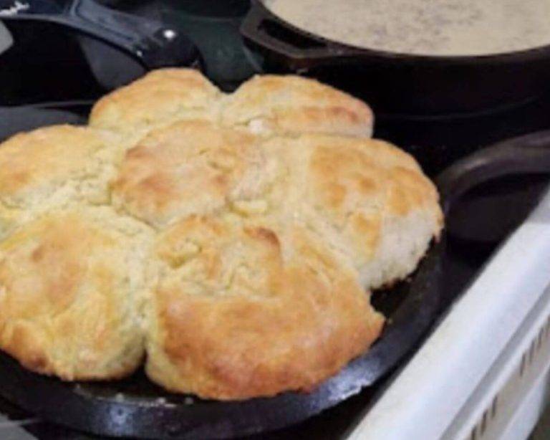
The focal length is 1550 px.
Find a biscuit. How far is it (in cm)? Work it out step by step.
Pixel: (251, 310)
Edges: (152, 304), (382, 319)
Size in the image = sqrt((382 - 152)**2 + (319 - 304)**2) = 230 px
True size ~ 10.0 cm
Distance = focal length * true size / size in the image = 1550 * 10.0 / 230 = 67.4 cm
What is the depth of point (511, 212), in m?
0.829
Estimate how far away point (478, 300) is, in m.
0.742
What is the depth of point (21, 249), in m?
0.700
